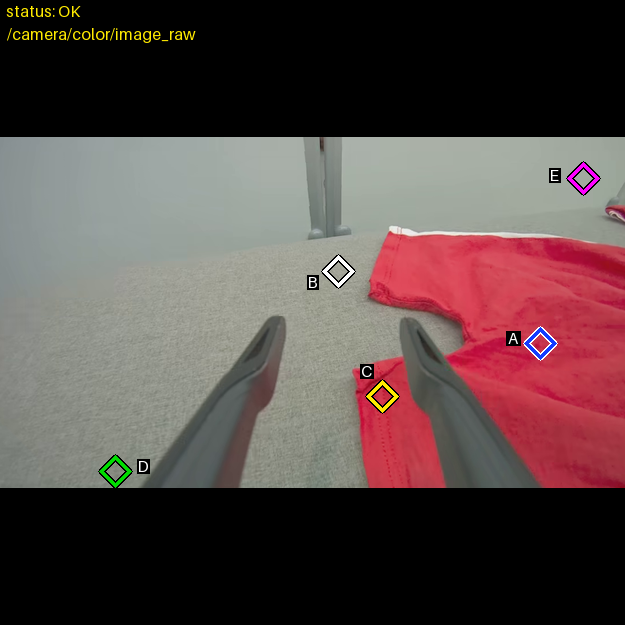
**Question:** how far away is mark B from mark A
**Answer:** 7.3 inches

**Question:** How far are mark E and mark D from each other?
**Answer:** 46.9 inches

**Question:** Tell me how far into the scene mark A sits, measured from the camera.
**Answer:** 7.3 inches

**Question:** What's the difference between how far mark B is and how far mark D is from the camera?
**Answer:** 5.2 inches

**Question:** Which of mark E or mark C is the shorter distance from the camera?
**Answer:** mark C

